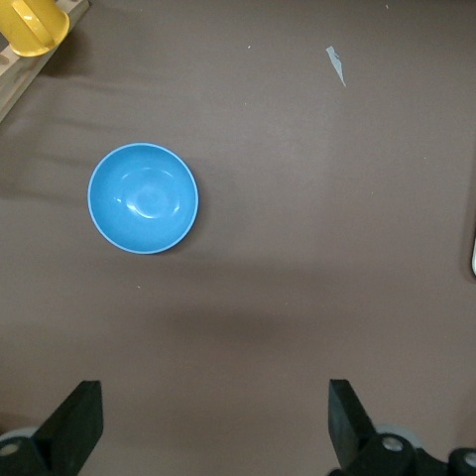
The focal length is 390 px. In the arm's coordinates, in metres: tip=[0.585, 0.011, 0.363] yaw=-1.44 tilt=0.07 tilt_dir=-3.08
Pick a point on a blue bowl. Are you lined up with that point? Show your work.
Blue bowl: pixel (142, 187)
Going straight down, the gripper lands at: (235, 245)
Offset right in the image ≈ -0.119 m
Offset up in the image ≈ 0.081 m
Image right, in the arm's axes = (cos(yaw), sin(yaw)) = (cos(-1.44), sin(-1.44)) = (0.130, -0.991)
Image up, in the arm's axes = (-sin(yaw), cos(yaw)) = (0.991, 0.130)
Move = offset right × image right + offset up × image up = -0.119 × (0.130, -0.991) + 0.081 × (0.991, 0.130) = (0.065, 0.128) m
Goal = tip + move = (0.585, 0.011) + (0.065, 0.128) = (0.650, 0.139) m
Length of the move = √(0.065² + 0.128²) = 0.144 m
Lined up (within 0.02 m)? 0.144 ≥ 0.02, so no
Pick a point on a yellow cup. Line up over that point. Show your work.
Yellow cup: pixel (34, 25)
Going straight down, the gripper lands at: (235, 245)
Offset right in the image ≈ -0.202 m
Offset up in the image ≈ 0.252 m
Image right, in the arm's axes = (cos(yaw), sin(yaw)) = (cos(-1.44), sin(-1.44)) = (0.130, -0.991)
Image up, in the arm's axes = (-sin(yaw), cos(yaw)) = (0.991, 0.130)
Move = offset right × image right + offset up × image up = -0.202 × (0.130, -0.991) + 0.252 × (0.991, 0.130) = (0.223, 0.233) m
Goal = tip + move = (0.585, 0.011) + (0.223, 0.233) = (0.808, 0.244) m
Length of the move = √(0.223² + 0.233²) = 0.323 m
Lined up already (within 0.02 m)? 0.323 ≥ 0.02, so no
